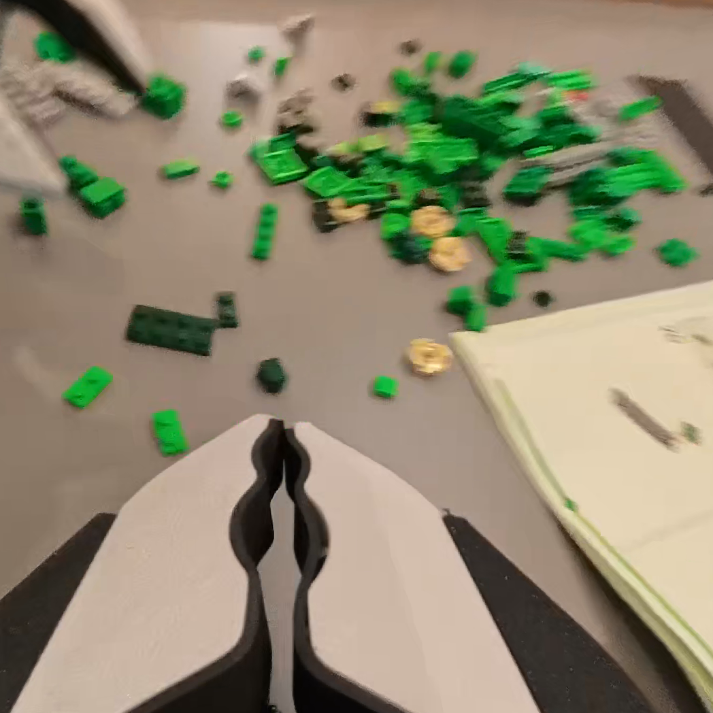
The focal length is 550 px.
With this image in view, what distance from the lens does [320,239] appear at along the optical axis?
0.866ft

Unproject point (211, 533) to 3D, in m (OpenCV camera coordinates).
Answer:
(-0.024, 0.030, 0.084)

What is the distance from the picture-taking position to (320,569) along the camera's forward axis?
0.079m

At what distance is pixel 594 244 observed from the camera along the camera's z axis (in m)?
0.312

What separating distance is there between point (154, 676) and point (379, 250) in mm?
230

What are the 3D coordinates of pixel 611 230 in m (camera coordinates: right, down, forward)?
(0.130, -0.059, 0.331)

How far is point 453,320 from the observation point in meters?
0.257

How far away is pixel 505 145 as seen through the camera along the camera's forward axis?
332mm

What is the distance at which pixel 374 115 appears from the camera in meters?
0.321

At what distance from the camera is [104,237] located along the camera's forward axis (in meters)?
0.228

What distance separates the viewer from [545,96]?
0.389 metres

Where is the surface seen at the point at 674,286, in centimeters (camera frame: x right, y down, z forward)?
(15.7, -2.8, 31.7)

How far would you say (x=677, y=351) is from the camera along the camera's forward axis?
0.285 metres
